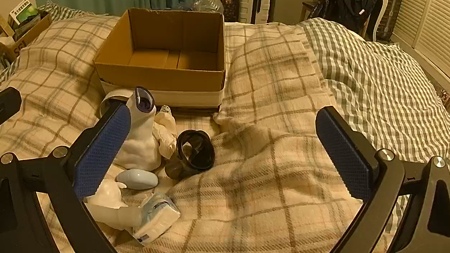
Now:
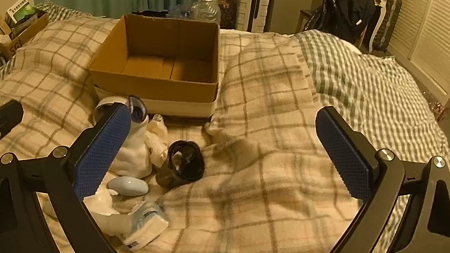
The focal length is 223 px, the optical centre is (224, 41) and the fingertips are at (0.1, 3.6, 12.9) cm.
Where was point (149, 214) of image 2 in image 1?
[159, 205]
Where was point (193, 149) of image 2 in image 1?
[202, 139]
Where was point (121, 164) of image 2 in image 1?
[128, 157]
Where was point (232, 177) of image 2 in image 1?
[243, 164]
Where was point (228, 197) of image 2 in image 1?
[240, 184]
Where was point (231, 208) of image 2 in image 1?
[244, 195]
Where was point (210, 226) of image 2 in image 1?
[223, 216]
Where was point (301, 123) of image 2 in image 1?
[310, 109]
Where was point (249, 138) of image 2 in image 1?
[259, 124]
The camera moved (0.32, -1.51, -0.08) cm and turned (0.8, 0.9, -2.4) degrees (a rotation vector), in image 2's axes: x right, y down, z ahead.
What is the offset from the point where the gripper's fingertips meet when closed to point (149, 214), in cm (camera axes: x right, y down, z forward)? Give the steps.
Match in image 1: (159, 205)
Lens distortion: too large to triangulate
Depth ≈ 16.0 cm
Right of the camera ≈ -7.3 cm
Down from the camera ≈ 17.0 cm
Offset = (right, down, depth) − fingertips = (-7.3, 17.0, 16.0) − (0.1, 3.6, 12.9) = (-7.4, 13.4, 3.1) cm
Between the fingers? no
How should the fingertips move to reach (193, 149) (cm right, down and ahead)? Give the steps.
Match in image 1: (202, 139)
Lens distortion: too large to triangulate
Depth ≈ 28.6 cm
Right of the camera ≈ -4.3 cm
Down from the camera ≈ 15.3 cm
Offset = (right, down, depth) − fingertips = (-4.3, 15.3, 28.6) − (0.1, 3.6, 12.9) = (-4.4, 11.7, 15.7) cm
Between the fingers? no
